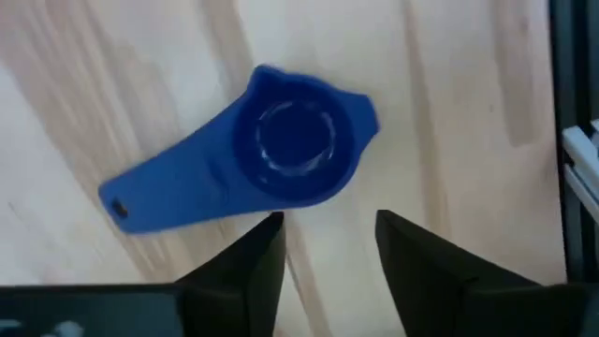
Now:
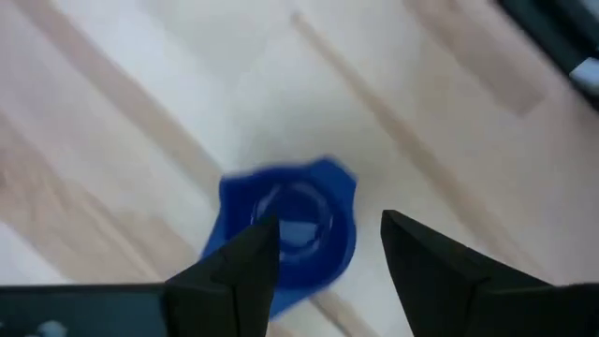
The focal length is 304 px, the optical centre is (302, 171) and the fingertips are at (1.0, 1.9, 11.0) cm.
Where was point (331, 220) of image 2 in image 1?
[332, 151]
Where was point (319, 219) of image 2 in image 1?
[326, 147]
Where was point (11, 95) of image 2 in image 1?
out of view
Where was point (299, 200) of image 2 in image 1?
[314, 121]
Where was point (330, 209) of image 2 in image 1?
[335, 142]
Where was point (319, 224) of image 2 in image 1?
[323, 151]
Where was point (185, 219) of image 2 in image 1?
[190, 86]
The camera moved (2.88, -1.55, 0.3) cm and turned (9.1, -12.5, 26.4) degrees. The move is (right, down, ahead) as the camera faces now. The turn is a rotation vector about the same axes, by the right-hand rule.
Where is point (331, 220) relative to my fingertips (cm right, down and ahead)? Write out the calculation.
Match in image 1: (332, 151)
Lens distortion: small
Without the rotation = (332, 151) rotated by (-9.1, 12.5, -26.4) degrees = (398, 171)
Shift in x = 398 − 331 = 67 px
Pixels from centre = 398 − 302 = 96 px
Depth = (focal length × move right − pixels from centre × move ahead) ÷ shift = (304 × 2.88 − 96 × 0.3) ÷ 67 = (875.52 − 28.8) ÷ 67 = 846.72 ÷ 67 = 12.6 cm
Right of the camera = (x − centre x) × depth ÷ focal length = (331 − 302) × 12.6 ÷ 304 = 1.2 cm
Down from the camera = (y − centre y) × depth ÷ focal length = (220 − 171) × 12.6 ÷ 304 = 2.0 cm
Offset = (right, down, depth) − fingertips = (1.2, 2.0, 12.6) − (1.0, 1.9, 11.0) = (0.2, 0.1, 1.6) cm
Between the fingers? no
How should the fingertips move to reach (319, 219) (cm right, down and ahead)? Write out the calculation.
Match in image 1: (326, 147)
Lens distortion: small
Without the rotation = (326, 147) rotated by (-9.1, 12.5, -26.4) degrees = (390, 170)
Shift in x = 390 − 319 = 71 px
Pixels from centre = 390 − 302 = 88 px
Depth = (focal length × move right − pixels from centre × move ahead) ÷ shift = (304 × 2.88 − 88 × 0.3) ÷ 71 = (875.52 − 26.4) ÷ 71 = 849.12 ÷ 71 = 12.0 cm
Right of the camera = (x − centre x) × depth ÷ focal length = (319 − 302) × 12.0 ÷ 304 = 0.7 cm
Down from the camera = (y − centre y) × depth ÷ focal length = (219 − 171) × 12.0 ÷ 304 = 1.9 cm
Offset = (right, down, depth) − fingertips = (0.7, 1.9, 12.0) − (1.0, 1.9, 11.0) = (-0.3, 0.0, 1.0) cm
Between the fingers? maybe
